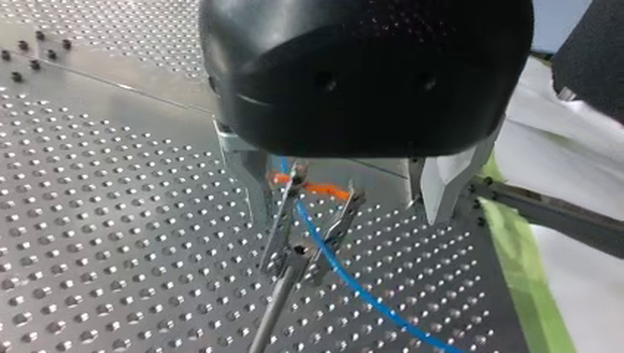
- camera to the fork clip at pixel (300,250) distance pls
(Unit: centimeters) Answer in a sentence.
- The fork clip at pixel (300,250) is at a depth of 21.4 centimeters.
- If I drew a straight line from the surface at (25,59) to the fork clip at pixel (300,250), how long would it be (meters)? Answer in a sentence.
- The segment joining the surface at (25,59) and the fork clip at pixel (300,250) has a length of 0.423 meters.
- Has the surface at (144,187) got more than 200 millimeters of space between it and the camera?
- Yes
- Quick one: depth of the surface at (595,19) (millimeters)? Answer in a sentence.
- Looking through the camera, the surface at (595,19) is about 986 millimeters away.
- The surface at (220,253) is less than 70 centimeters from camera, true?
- Yes
